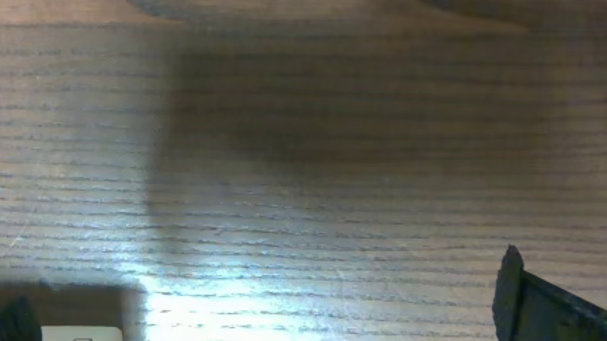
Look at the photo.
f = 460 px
Please verify whether the lens is less than 20 centimeters from point (496, 320). Reply YES or NO.
YES
depth of point (376, 34)
13.8 centimeters
Could you estimate how far point (48, 83) is from the camera?
13.3 centimeters
Point (289, 135) is how far from the camera?
13.9 centimeters
From where this photo was taken, how far away is point (398, 11)?
13.8 centimeters
How far back from the lens is point (452, 222)?
14.4 centimeters
From the camera, how far is point (56, 264)?
13.7 centimeters
